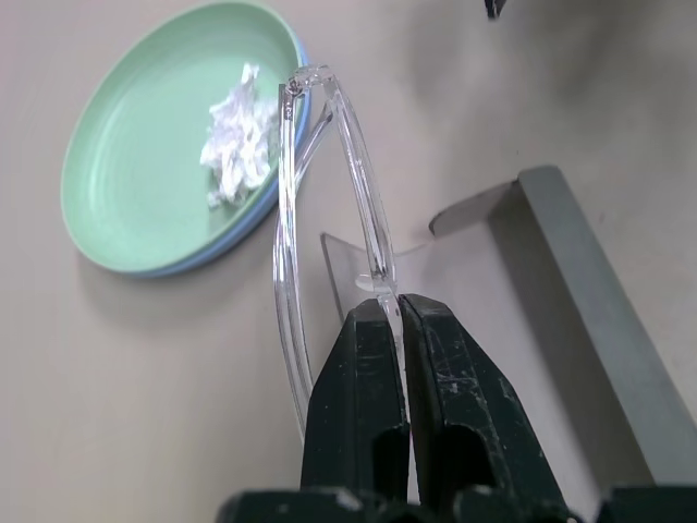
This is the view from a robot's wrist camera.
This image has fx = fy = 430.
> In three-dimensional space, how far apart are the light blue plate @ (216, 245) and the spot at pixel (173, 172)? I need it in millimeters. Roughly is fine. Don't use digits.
Seventy-eight millimetres
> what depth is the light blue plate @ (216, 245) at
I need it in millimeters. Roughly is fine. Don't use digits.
Two hundred twenty-five millimetres
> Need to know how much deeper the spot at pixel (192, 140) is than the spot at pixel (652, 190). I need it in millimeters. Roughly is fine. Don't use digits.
One hundred five millimetres
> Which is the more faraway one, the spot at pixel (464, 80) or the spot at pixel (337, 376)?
The spot at pixel (464, 80)
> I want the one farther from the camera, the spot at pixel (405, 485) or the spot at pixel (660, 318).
The spot at pixel (660, 318)
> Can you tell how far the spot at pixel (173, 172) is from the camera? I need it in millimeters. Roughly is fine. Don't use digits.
Two hundred seventy-one millimetres
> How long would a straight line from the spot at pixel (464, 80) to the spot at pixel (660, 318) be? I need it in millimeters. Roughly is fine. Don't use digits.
One hundred thirty-five millimetres
